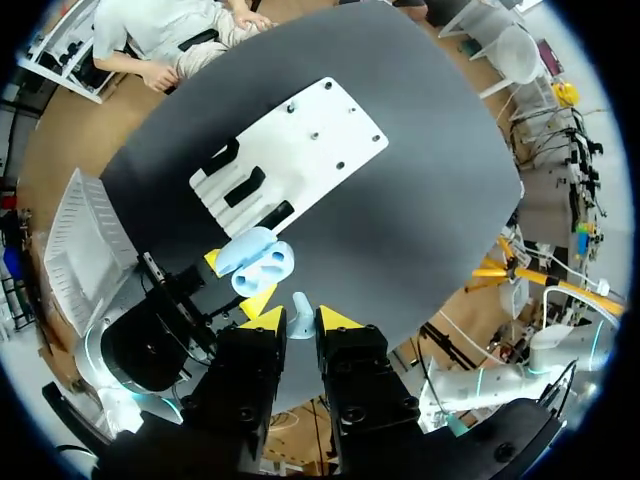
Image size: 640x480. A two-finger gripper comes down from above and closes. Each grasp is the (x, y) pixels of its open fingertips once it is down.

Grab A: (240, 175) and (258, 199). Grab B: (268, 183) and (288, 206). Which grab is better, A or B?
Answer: A

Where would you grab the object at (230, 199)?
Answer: [[238, 178], [256, 200]]

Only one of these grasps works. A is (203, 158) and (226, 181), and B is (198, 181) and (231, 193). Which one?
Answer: A

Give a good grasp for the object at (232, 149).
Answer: [[215, 150], [232, 169]]

